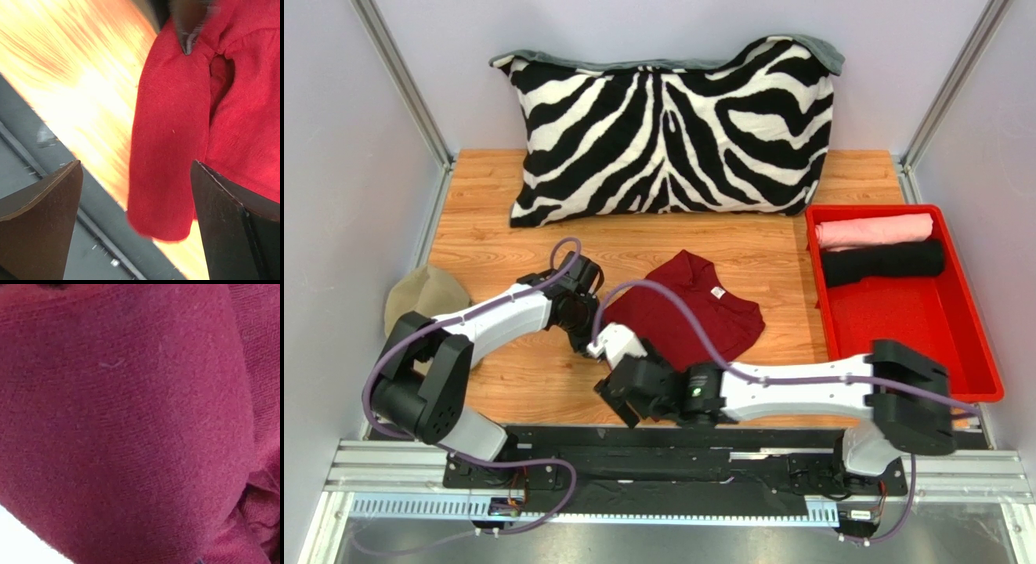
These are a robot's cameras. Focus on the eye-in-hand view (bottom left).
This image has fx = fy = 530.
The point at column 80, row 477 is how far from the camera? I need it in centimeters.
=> That's 9.5 centimetres.
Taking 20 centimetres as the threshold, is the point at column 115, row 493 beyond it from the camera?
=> no
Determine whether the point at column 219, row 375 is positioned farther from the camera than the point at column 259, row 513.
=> no
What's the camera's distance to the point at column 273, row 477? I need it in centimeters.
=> Roughly 15.9 centimetres from the viewpoint.
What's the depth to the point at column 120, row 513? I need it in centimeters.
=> 9.9 centimetres, roughly.
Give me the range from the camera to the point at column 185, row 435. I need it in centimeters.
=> About 9.7 centimetres.
